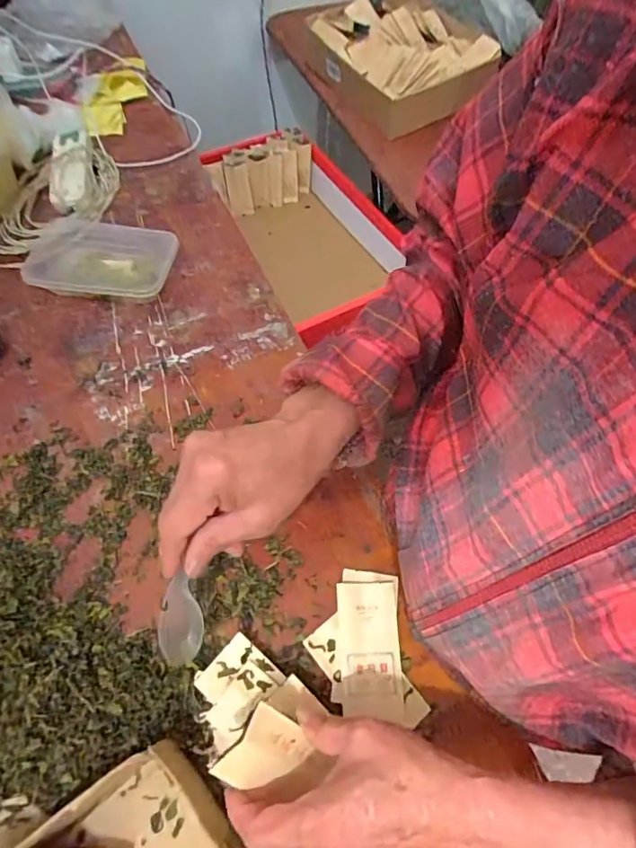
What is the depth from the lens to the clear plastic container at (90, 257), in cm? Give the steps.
Edge pixels: (29, 248), (169, 272)
True span across the line of sight ~ 18.0 cm
Apparent span = sqrt((169 - 29)**2 + (272 - 248)**2) = 142 px
Focal length ~ 500 px
Depth = focal length * true span / apparent span = 500 * 18.0 / 142 = 63.4 cm
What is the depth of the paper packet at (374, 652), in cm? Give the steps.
Edge pixels: (365, 581), (374, 718)
True span across the line of sight ~ 12.0 cm
Apparent span = sqrt((374 - 365)**2 + (718 - 581)**2) = 137 px
Depth = focal length * true span / apparent span = 500 * 12.0 / 137 = 43.8 cm
